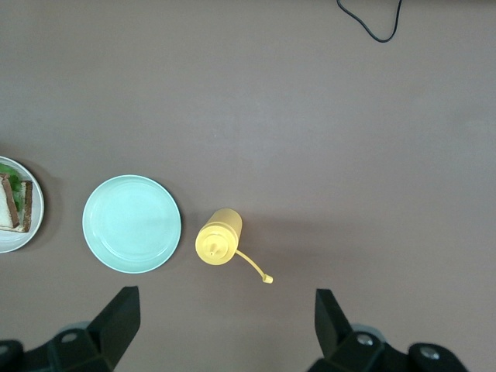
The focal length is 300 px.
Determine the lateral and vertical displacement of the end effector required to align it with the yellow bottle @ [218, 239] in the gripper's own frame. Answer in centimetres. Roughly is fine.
3 to the left, 5 down
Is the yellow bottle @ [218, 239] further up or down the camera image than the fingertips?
up
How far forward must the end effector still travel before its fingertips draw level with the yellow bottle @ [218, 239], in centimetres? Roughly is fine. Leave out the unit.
27
